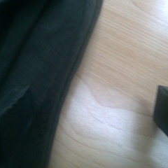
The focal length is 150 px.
i need the depth for the tabletop at column 141, row 63
A) 57 millimetres B) 124 millimetres
-> B
Give the depth of the surface at column 106, row 128 relative to the camera.
A) 101 millimetres B) 144 millimetres
-> A
Between the surface at column 106, row 128 and the tabletop at column 141, row 63, how far is it?
A) 60 millimetres B) 40 millimetres
-> A
How far does the camera sit from the surface at column 52, row 76?
A) 99 millimetres B) 52 millimetres
-> A
Estimate how far from the lens the surface at column 45, row 8 is.
A) 132 millimetres B) 14 millimetres C) 29 millimetres D) 62 millimetres
-> A
From the surface at column 67, row 57, how far is the surface at column 101, row 47?
A) 37 millimetres B) 20 millimetres C) 11 millimetres D) 6 millimetres
-> A
